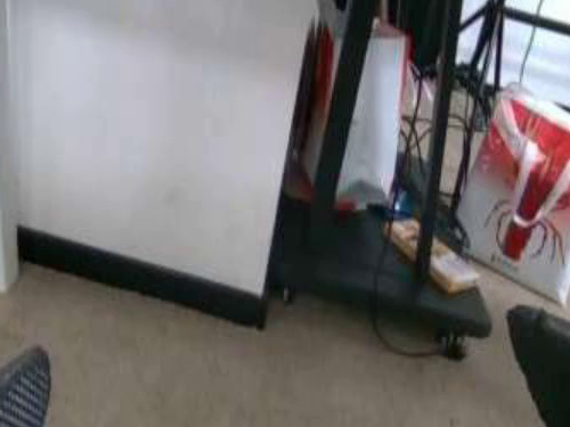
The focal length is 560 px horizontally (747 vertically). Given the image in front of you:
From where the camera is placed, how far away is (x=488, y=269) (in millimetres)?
1389

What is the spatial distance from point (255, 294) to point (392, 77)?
40.5cm

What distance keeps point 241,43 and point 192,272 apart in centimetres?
30.0

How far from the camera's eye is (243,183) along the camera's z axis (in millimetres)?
889

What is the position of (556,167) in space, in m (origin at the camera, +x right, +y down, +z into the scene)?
(0.586, -0.068, 1.278)

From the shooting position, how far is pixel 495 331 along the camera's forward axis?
1.17 meters

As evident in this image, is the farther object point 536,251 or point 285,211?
point 536,251

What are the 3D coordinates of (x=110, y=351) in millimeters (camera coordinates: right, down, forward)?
(-268, 159, 820)

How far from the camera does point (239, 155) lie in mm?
874

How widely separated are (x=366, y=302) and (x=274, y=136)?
304mm

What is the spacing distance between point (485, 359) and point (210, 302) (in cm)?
53.2

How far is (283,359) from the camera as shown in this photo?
0.91 meters

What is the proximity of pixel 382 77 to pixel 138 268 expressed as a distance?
0.52 m

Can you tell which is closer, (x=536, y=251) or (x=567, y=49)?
(x=536, y=251)

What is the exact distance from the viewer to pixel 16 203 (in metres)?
0.91

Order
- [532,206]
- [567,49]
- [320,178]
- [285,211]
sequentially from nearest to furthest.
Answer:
[320,178], [285,211], [532,206], [567,49]

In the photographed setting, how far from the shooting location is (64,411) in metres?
0.71

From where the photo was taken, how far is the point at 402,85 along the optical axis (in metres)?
1.11

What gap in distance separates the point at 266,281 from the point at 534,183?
68.6cm

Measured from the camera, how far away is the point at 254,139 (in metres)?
0.87

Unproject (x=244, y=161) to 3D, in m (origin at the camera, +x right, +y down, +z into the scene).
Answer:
(-0.064, -0.059, 0.878)

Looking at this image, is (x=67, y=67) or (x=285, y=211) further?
(x=285, y=211)

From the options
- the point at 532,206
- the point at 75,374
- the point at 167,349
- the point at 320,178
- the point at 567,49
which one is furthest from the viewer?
the point at 567,49
